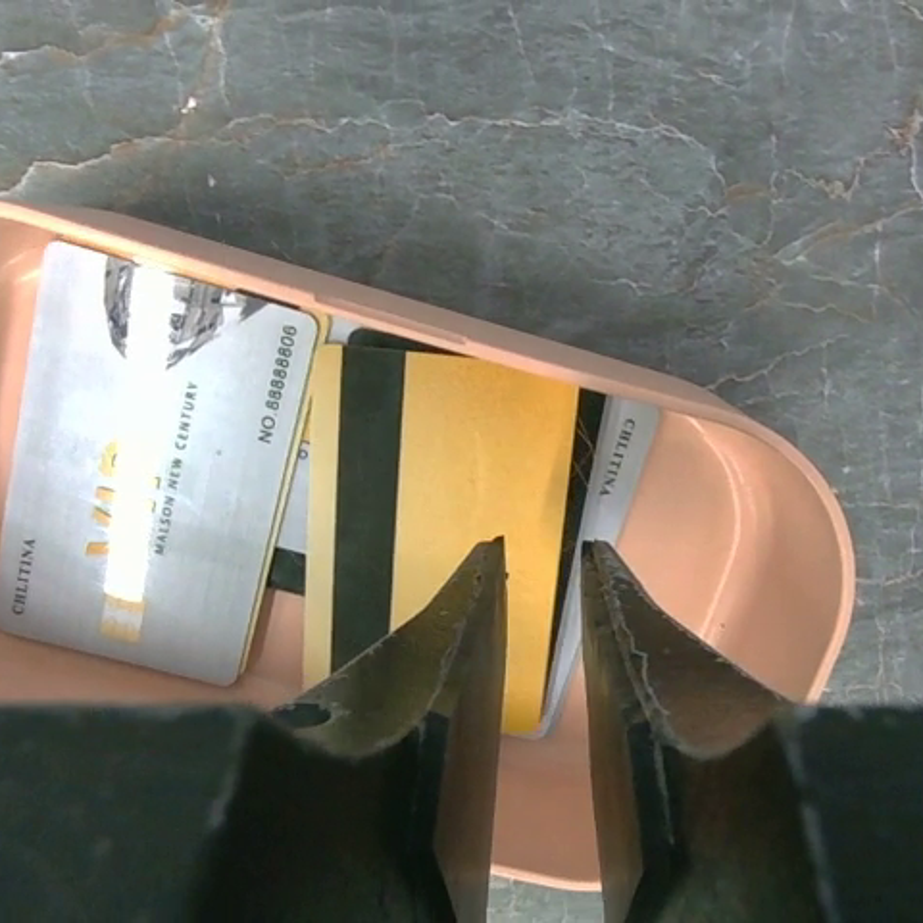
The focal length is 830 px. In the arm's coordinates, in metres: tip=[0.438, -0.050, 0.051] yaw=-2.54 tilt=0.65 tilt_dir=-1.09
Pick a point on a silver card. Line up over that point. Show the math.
Silver card: at (168, 356)
Spot straight below the gripper: (531, 511)
Gap right in the image ≈ -0.072 m
Gap up in the image ≈ 0.033 m
Image right, in the arm's axes = (cos(yaw), sin(yaw)) = (cos(-2.54), sin(-2.54)) = (-0.824, -0.566)
Image up, in the arm's axes = (-sin(yaw), cos(yaw)) = (0.566, -0.824)
Move = gap right × image right + gap up × image up = -0.072 × (-0.824, -0.566) + 0.033 × (0.566, -0.824) = (0.078, 0.014) m
New position = tip + move = (0.438, -0.050) + (0.078, 0.014) = (0.516, -0.036) m
Distance to move = √(0.078² + 0.014²) = 0.079 m
Lined up before moving (within 0.02 m)? 0.079 ≥ 0.02, so no
